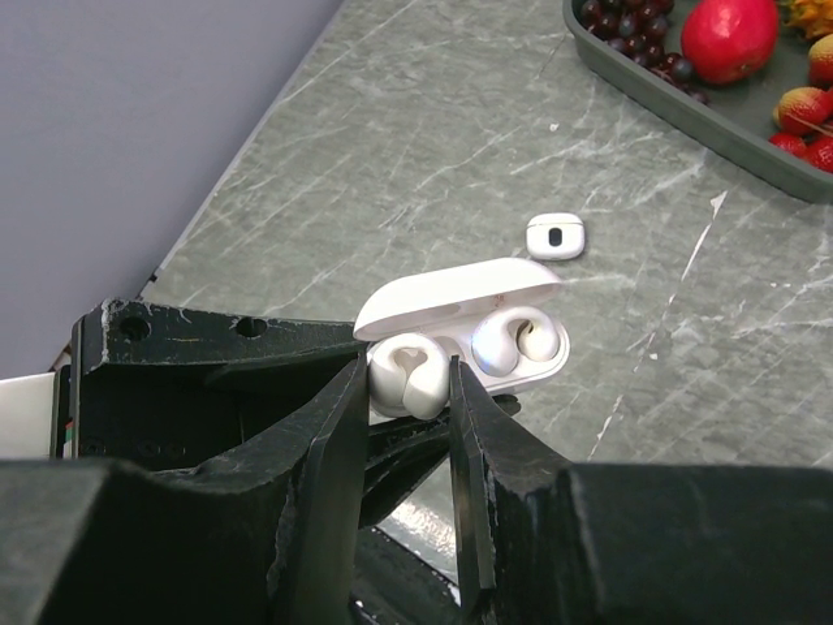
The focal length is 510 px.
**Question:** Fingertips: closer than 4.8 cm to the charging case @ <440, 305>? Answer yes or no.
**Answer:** yes

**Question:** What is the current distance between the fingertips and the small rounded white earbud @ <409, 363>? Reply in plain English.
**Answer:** About 0.3 cm from the small rounded white earbud @ <409, 363>.

